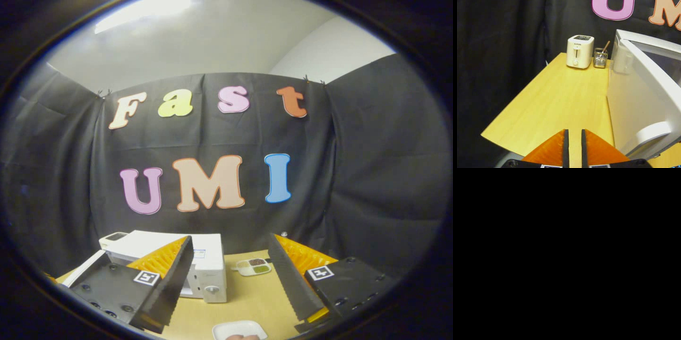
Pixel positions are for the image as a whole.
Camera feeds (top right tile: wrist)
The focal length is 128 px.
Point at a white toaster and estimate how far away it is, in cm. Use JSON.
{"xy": [580, 50], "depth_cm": 61.2}
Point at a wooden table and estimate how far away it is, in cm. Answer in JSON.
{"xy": [558, 101], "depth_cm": 43.7}
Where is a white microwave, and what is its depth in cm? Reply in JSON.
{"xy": [679, 64], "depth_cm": 38.8}
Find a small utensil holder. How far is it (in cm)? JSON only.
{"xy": [600, 58], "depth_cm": 71.2}
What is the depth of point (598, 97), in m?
0.474
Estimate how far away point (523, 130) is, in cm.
30.8
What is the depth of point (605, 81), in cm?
57.9
